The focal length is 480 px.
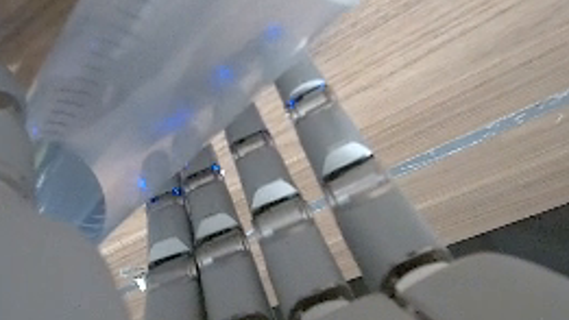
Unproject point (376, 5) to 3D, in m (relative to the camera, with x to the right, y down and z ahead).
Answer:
(0.029, -0.048, 0.182)

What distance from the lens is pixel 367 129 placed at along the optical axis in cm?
26.1

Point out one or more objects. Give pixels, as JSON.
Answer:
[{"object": "barrel", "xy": [186, 1]}]

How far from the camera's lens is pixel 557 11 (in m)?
0.227

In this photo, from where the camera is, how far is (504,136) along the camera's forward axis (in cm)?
32.7

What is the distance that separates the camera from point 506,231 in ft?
1.779

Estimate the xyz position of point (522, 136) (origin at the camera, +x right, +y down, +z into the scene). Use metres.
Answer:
(0.138, -0.011, 0.337)

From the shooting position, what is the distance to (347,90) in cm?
22.3

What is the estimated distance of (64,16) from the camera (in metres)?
0.134

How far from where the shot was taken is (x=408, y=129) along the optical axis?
277 mm

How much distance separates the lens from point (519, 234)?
1.763 feet

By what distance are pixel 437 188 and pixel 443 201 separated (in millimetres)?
37
